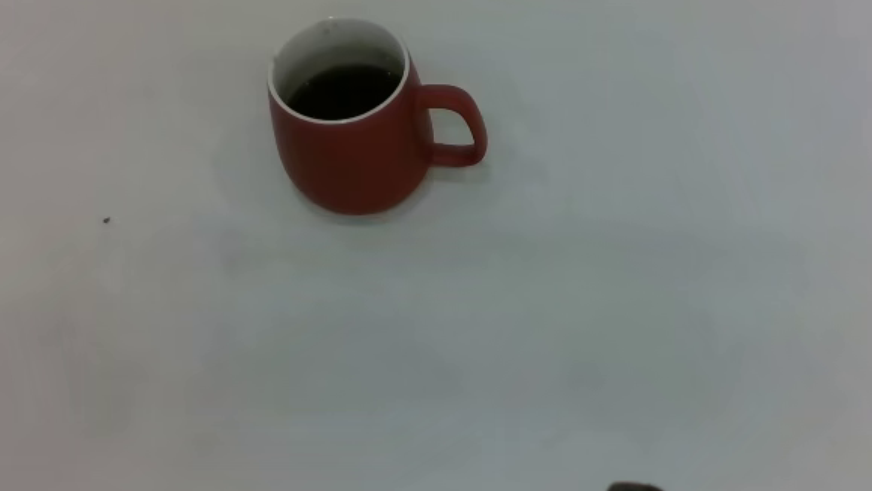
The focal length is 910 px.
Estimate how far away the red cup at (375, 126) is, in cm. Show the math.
Real size ≈ 11.4 cm
Edges: (321, 22), (410, 193)
Apparent size = sqrt((410 - 321)^2 + (193 - 22)^2) = 193 px
Distance = focal length * real size / apparent size = 910 * 11.4 / 193 = 53.8 cm
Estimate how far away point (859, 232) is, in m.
0.56
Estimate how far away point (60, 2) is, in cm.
67.4
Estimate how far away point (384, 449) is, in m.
0.50
